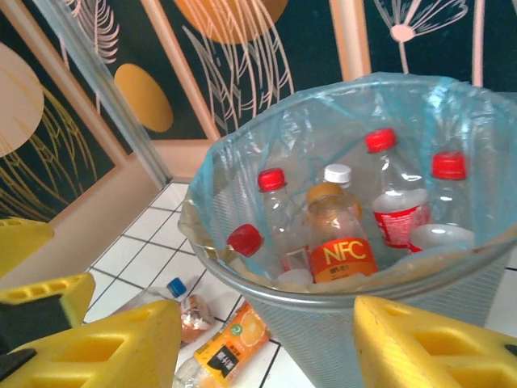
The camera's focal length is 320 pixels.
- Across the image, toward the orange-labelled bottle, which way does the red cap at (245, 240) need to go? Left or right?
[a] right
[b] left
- [a]
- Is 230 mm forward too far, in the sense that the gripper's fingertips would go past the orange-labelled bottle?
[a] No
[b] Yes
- [b]
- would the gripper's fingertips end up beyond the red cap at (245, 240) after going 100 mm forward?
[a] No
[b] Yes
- [a]
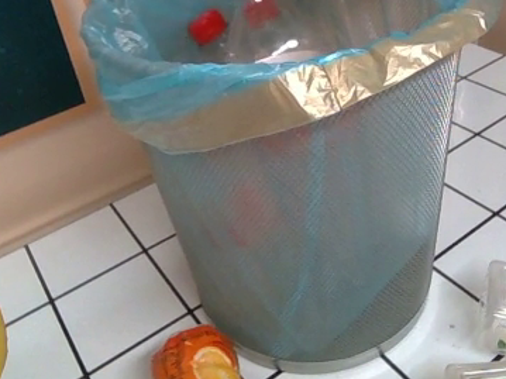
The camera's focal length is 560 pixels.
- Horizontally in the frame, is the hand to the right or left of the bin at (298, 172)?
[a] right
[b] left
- [b]
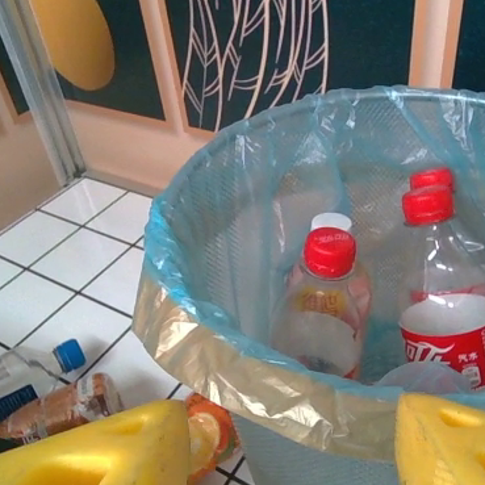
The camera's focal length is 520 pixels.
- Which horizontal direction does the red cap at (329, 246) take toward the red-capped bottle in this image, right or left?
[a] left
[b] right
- [b]
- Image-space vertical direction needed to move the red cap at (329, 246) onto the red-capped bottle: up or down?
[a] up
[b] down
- [b]
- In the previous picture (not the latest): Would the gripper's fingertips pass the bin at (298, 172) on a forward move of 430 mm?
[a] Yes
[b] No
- [a]
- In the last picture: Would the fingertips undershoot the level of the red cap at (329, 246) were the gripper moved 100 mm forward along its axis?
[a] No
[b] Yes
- [b]
